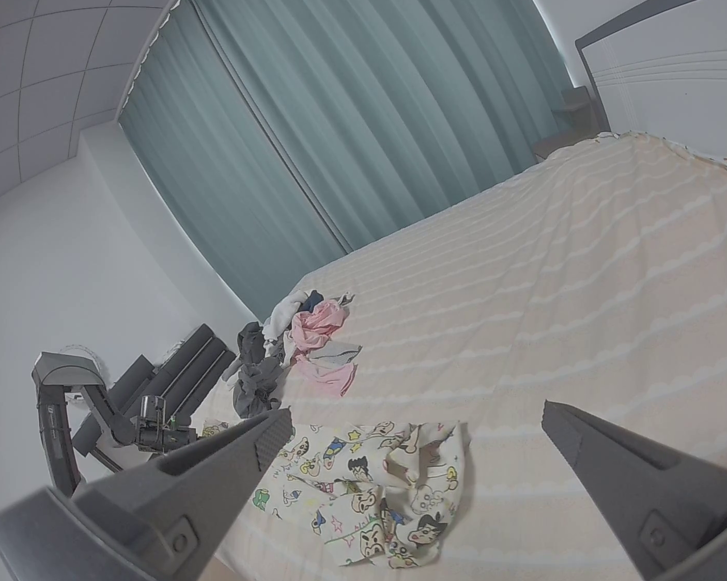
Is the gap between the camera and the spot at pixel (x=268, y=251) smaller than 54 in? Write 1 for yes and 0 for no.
0
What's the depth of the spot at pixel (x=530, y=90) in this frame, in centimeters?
It's roughly 102.4 cm from the lens.
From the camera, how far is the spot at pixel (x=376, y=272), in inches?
Depth: 43.7 in.
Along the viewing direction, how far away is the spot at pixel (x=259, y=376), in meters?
Approximately 0.749 m.
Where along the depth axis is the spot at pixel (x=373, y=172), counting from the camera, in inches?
The spot at pixel (x=373, y=172) sits about 61.5 in away.
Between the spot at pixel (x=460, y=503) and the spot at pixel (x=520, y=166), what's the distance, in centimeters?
The distance is about 162.1 cm.
